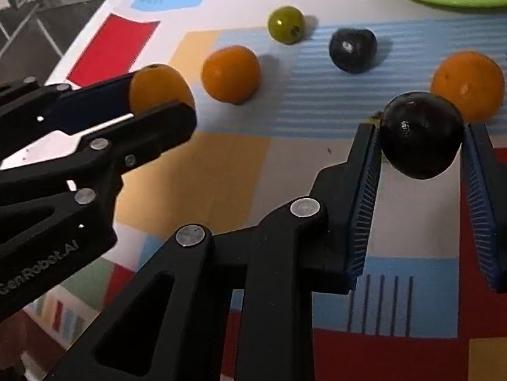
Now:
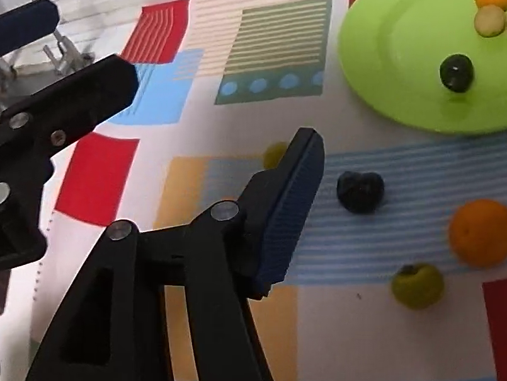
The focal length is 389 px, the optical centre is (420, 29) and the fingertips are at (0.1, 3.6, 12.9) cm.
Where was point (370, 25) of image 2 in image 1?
out of view
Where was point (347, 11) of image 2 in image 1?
out of view
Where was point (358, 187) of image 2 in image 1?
[348, 41]
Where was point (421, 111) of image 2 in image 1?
out of view
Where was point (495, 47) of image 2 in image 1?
out of view
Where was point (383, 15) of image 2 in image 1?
out of view
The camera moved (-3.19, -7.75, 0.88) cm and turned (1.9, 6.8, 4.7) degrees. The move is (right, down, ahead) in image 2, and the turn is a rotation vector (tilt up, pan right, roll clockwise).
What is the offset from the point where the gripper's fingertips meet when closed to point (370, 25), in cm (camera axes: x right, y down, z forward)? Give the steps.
Match in image 1: out of view, so can't triangulate
Depth: about 34.8 cm
Right of the camera = (x - centre x) * depth / focal length = (370 - 420) * 34.8 / 389 = -4.5 cm
Down from the camera = (y - centre y) * depth / focal length = (25 - 29) * 34.8 / 389 = -0.4 cm
From the fingertips = (right, down, depth) - fingertips = (-4.5, -0.4, 34.8) - (0.1, 3.6, 12.9) = (-4.6, -4.0, 21.9) cm
Would the fingertips close on that exact spot? no
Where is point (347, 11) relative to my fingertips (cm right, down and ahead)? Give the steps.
Match in image 1: out of view, so can't triangulate
Depth: about 35.8 cm
Right of the camera = (x - centre x) * depth / focal length = (347 - 420) * 35.8 / 389 = -6.7 cm
Down from the camera = (y - centre y) * depth / focal length = (11 - 29) * 35.8 / 389 = -1.7 cm
From the fingertips = (right, down, depth) - fingertips = (-6.7, -1.7, 35.8) - (0.1, 3.6, 12.9) = (-6.8, -5.3, 22.9) cm
Would the fingertips close on that exact spot? no
